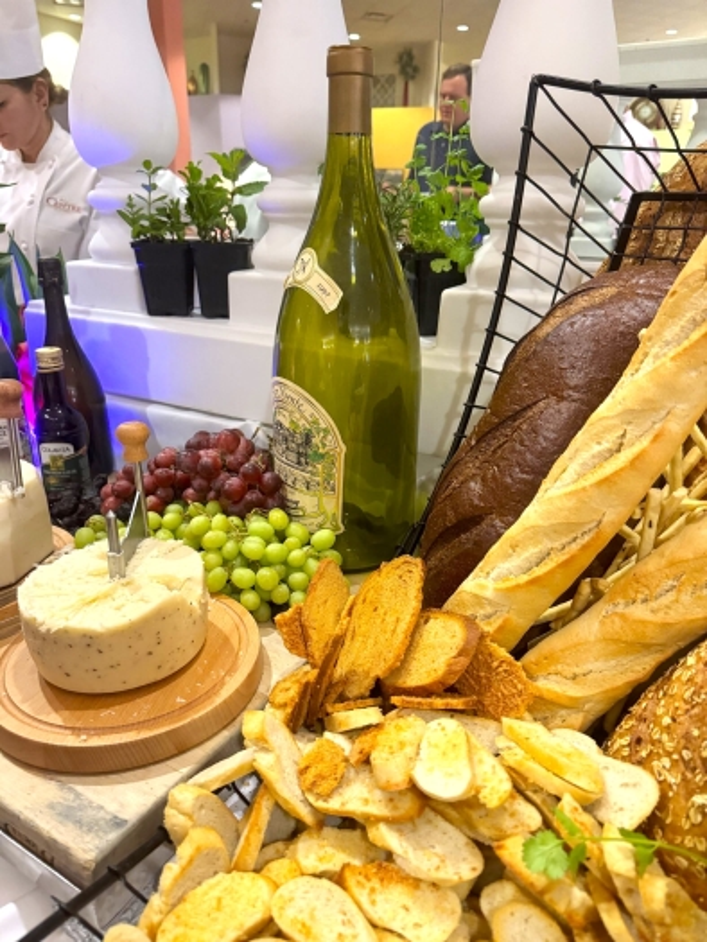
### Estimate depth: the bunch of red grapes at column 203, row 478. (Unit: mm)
956 millimetres from the camera.

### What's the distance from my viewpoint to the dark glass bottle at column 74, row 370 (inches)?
The depth is 46.1 inches.

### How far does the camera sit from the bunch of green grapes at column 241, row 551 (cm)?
Around 87.8 centimetres.

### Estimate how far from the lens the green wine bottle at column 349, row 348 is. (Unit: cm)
Estimated at 94.0 centimetres.

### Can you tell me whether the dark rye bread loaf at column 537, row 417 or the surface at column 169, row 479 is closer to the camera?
The dark rye bread loaf at column 537, row 417, it seems.

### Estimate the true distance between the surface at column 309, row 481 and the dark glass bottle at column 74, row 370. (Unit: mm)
Somewhere around 402 millimetres.

